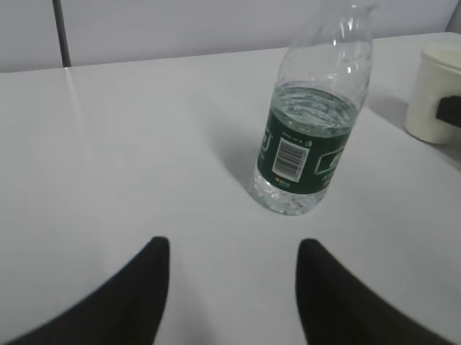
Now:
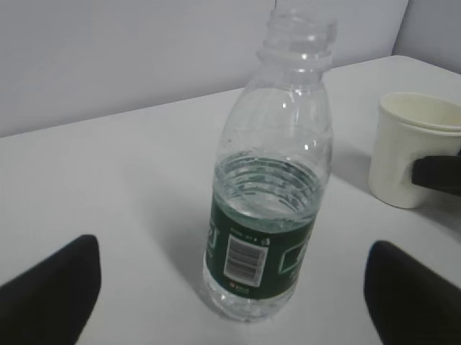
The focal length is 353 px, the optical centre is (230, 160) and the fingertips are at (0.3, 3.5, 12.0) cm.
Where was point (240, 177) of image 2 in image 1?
[294, 93]
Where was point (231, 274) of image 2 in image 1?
[278, 170]
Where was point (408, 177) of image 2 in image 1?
[433, 113]
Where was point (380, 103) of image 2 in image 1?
[423, 50]
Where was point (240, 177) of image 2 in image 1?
[294, 94]
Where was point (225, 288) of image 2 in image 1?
[270, 183]
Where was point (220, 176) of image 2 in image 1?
[278, 93]
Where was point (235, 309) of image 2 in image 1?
[276, 201]
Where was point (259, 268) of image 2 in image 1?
[300, 166]
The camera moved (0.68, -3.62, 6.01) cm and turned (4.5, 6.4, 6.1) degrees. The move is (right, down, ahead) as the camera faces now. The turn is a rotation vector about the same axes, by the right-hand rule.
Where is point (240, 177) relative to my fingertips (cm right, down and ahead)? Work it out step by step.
Match in image 1: (294, 93)
Lens distortion: small
Without the rotation = (294, 93) rotated by (-4.5, -6.4, -6.1) degrees = (248, 118)
Shift in y = 118 - 177 = -59 px
Pixels from centre = 118 - 160 = -42 px
Depth = (focal length × move down - pixels from centre × move ahead) / shift = (353 × (-3.62) - (-42) × 6.01) / (-59) = (-1277.86 - (-252.42)) / (-59) = -1025.44 / (-59) = 17.4 cm
Right of the camera = (x - centre x) × depth / focal length = (240 - 230) × 17.4 / 353 = 0.5 cm
Down from the camera = (y - centre y) × depth / focal length = (177 - 160) × 17.4 / 353 = 0.8 cm
From the fingertips = (right, down, depth) - fingertips = (0.5, 0.8, 17.4) - (0.3, 3.5, 12.0) = (0.2, -2.7, 5.4) cm
Between the fingers? no
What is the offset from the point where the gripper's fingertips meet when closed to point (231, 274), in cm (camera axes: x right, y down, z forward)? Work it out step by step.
Match in image 1: (278, 170)
Lens distortion: small
Without the rotation = (278, 170) rotated by (-4.5, -6.4, -6.1) degrees = (241, 195)
Shift in y = 195 - 274 = -79 px
Pixels from centre = 195 - 160 = 35 px
Depth = (focal length × move down - pixels from centre × move ahead) / shift = (353 × (-3.62) - 35 × 6.01) / (-79) = (-1277.86 - 210.35) / (-79) = -1488.21 / (-79) = 18.8 cm
Right of the camera = (x - centre x) × depth / focal length = (231 - 230) × 18.8 / 353 = 0.1 cm
Down from the camera = (y - centre y) × depth / focal length = (274 - 160) × 18.8 / 353 = 6.1 cm
From the fingertips = (right, down, depth) - fingertips = (0.1, 6.1, 18.8) - (0.3, 3.5, 12.0) = (-0.2, 2.6, 6.8) cm
Between the fingers? no
